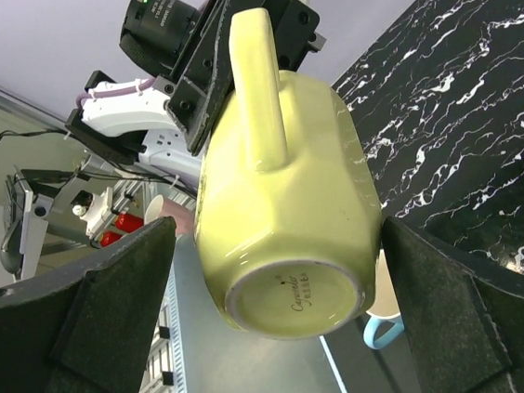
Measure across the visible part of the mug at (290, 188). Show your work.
Actual size ≈ 11.8 cm
Edges: (276, 338), (302, 76)
Size in pixels = √((302 - 276)² + (338 - 76)²) = 263 px
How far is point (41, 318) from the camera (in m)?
0.067
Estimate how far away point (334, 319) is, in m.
0.133
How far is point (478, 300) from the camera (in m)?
0.076
